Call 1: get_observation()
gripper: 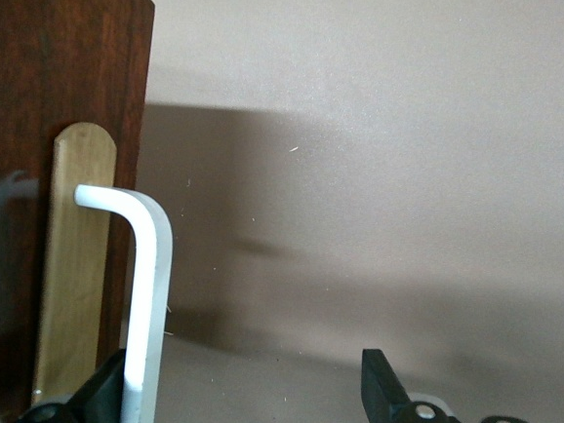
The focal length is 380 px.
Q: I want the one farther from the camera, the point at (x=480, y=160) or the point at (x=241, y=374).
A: point at (x=241, y=374)
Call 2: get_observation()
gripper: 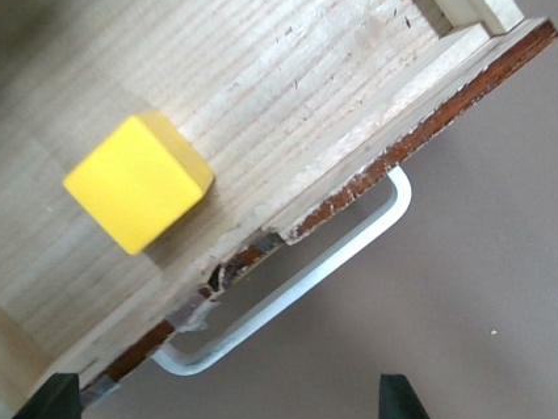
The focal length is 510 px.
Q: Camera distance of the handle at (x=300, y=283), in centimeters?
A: 27
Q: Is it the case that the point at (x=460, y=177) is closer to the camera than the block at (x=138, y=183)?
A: no
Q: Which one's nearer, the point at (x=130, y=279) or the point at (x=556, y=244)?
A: point at (x=130, y=279)
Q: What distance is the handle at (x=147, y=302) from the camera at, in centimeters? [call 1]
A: 12
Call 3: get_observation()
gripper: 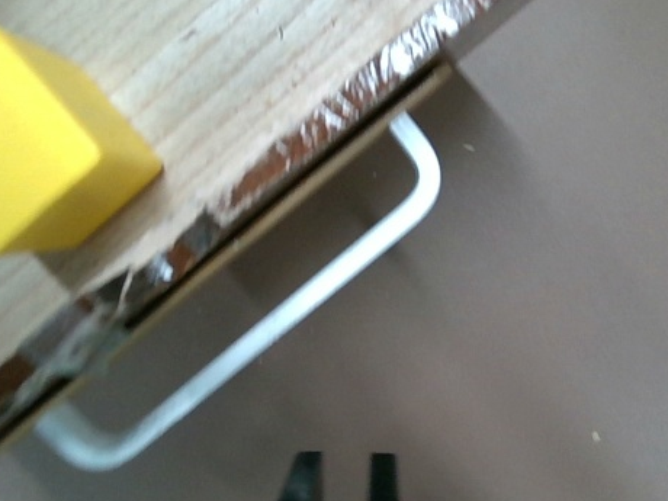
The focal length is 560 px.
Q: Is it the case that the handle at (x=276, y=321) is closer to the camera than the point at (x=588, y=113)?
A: yes
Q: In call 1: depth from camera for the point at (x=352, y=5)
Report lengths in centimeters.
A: 25
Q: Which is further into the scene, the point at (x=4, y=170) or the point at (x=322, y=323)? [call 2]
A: point at (x=322, y=323)
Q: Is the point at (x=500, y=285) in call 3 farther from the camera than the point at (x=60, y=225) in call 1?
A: yes
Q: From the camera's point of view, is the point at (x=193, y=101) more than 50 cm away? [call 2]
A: no
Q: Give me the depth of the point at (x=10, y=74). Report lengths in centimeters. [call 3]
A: 17
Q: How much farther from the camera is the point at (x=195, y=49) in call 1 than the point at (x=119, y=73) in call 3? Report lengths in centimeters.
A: 5
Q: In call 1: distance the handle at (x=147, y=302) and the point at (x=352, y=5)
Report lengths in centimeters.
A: 23
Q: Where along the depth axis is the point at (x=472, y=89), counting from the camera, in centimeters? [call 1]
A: 23
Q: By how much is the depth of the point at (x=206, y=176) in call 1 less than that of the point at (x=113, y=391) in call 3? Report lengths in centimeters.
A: 8
